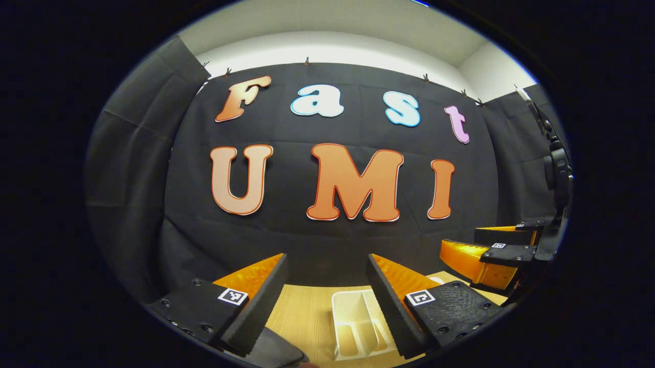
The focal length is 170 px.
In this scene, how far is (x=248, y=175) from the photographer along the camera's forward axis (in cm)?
58.4

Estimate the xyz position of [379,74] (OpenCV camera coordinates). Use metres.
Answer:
(0.266, -0.641, 0.598)

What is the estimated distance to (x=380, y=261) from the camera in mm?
117

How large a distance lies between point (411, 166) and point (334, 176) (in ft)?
1.046

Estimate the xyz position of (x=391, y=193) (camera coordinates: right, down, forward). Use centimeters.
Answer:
(25.2, 2.4, 59.6)

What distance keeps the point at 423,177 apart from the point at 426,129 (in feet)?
0.834

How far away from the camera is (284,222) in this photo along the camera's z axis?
600mm

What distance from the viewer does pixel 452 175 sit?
1.990 ft

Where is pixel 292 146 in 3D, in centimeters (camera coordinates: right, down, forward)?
(-12.4, -17.3, 57.9)

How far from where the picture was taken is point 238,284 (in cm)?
7.2

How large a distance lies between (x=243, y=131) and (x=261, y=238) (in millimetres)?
503

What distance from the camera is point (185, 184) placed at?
564 millimetres

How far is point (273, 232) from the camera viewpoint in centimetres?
59.9

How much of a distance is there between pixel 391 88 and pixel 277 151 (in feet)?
2.066

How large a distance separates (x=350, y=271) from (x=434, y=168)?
0.628m

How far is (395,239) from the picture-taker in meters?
0.626

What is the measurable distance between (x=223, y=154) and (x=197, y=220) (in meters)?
0.371

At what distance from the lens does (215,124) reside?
1.843ft
